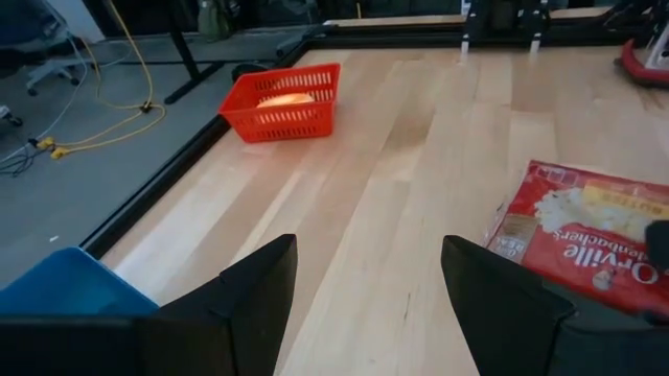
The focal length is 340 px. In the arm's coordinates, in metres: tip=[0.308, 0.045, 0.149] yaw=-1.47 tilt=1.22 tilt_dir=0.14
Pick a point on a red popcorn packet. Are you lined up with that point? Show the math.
Red popcorn packet: pixel (577, 217)
Going straight down, the gripper lands: below the image
Error right in the image ≈ 0.167 m
Error up in the image ≈ 0.121 m
Image right, in the arm's axes = (cos(yaw), sin(yaw)) = (cos(-1.47), sin(-1.47)) = (0.101, -0.995)
Image up, in the arm's axes = (-sin(yaw), cos(yaw)) = (0.995, 0.101)
Move = error right × image right + error up × image up = 0.167 × (0.101, -0.995) + 0.121 × (0.995, 0.101) = (0.137, -0.154) m
New position = tip + move = (0.308, 0.045) + (0.137, -0.154) = (0.445, -0.109) m
Distance to move = √(0.137² + (-0.154)²) = 0.206 m
Lined up (within 0.02 m)? 0.206 ≥ 0.02, so no
